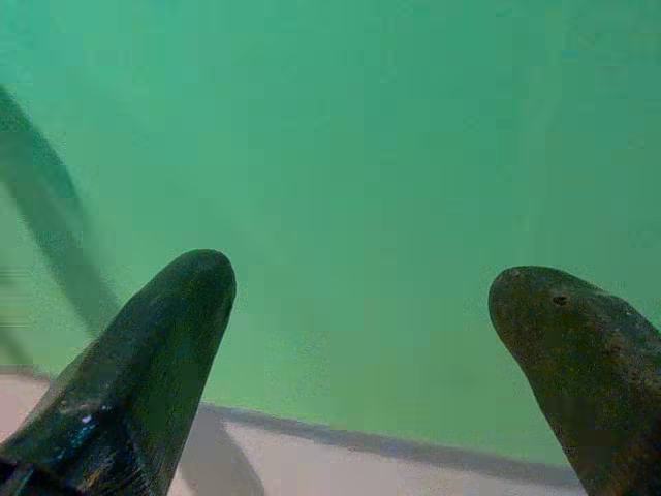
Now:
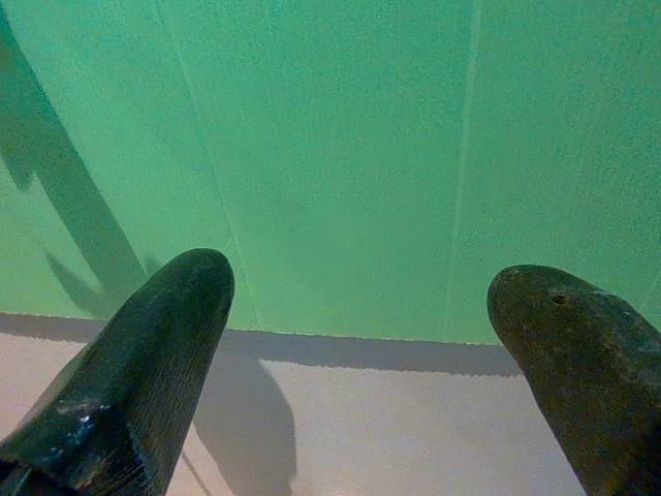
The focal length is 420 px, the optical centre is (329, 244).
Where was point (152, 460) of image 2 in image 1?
on the gripper
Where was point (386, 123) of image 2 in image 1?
[415, 240]
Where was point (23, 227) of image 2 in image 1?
[34, 306]
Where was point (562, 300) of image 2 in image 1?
on the gripper
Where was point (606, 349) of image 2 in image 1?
on the gripper
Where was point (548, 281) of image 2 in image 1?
on the gripper
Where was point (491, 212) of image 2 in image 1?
hidden
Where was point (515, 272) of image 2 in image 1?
on the gripper
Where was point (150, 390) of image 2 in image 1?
on the gripper
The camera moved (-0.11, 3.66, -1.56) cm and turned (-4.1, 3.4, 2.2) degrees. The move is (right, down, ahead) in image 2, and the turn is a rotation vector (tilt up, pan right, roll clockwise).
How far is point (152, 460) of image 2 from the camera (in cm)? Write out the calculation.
Same point in image 1: it moves with the camera, so can't triangulate
Depth ≈ 6.2 cm
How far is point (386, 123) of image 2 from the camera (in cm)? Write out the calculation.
Same point in image 1: (415, 240)
Lens distortion: small
With the camera's turn undone = (415, 240) rotated by (4.1, -3.4, -2.2) degrees = (389, 207)
Disparity in y = 207 - 123 = 84 px
Pixels from centre = 207 - 244 = -37 px
Depth = (focal length × move down - pixels from centre × move ahead) / disparity = (420 × 3.66 - (-37) × (-1.56)) / 84 = (1537.2 - 57.72) / 84 = 1479.48 / 84 = 17.6 cm
